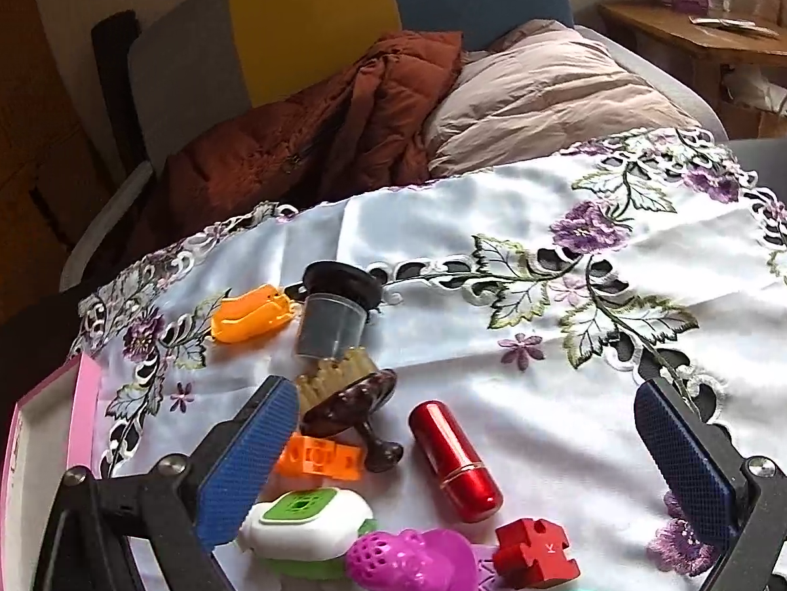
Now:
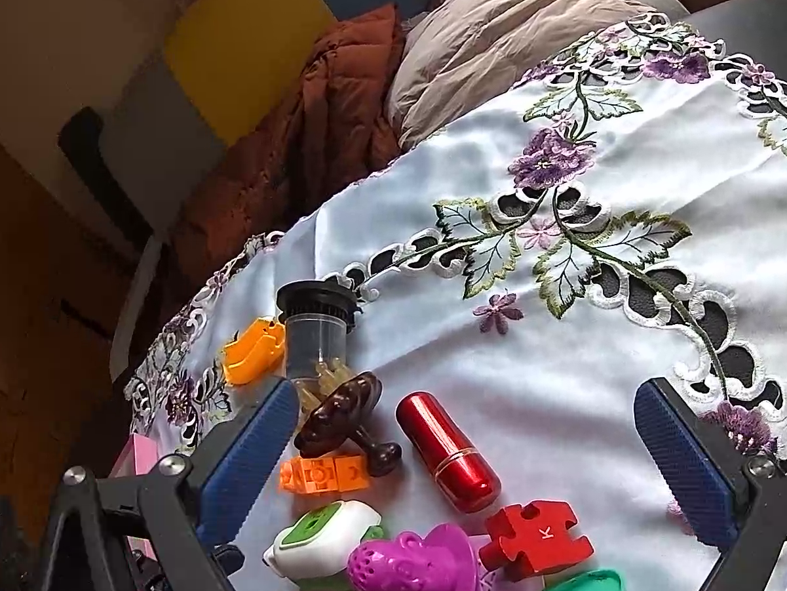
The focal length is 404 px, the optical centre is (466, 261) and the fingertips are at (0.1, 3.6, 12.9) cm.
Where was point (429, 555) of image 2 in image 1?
[432, 556]
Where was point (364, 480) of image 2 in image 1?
[357, 472]
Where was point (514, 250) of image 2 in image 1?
[544, 299]
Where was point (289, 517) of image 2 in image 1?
[270, 492]
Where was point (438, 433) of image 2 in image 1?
[452, 443]
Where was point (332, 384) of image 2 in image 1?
[359, 370]
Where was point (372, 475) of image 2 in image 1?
[368, 469]
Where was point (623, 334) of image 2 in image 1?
[629, 395]
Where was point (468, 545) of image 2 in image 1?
[471, 551]
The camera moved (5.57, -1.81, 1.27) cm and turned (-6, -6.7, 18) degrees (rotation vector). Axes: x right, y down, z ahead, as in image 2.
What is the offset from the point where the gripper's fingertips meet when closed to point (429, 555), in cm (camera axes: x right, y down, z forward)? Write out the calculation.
Match in image 1: (432, 556)
Lens distortion: too large to triangulate
Depth ≈ 13.8 cm
Right of the camera ≈ -1.6 cm
Down from the camera ≈ 12.5 cm
Offset = (right, down, depth) - fingertips = (-1.6, 12.5, 13.8) - (0.1, 3.6, 12.9) = (-1.7, 8.9, 0.9) cm
Between the fingers? no
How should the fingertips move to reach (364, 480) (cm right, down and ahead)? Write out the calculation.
Match in image 1: (357, 472)
Lens distortion: too large to triangulate
Depth ≈ 19.8 cm
Right of the camera ≈ -5.7 cm
Down from the camera ≈ 12.3 cm
Offset = (right, down, depth) - fingertips = (-5.7, 12.3, 19.8) - (0.1, 3.6, 12.9) = (-5.8, 8.7, 6.9) cm
Between the fingers? no
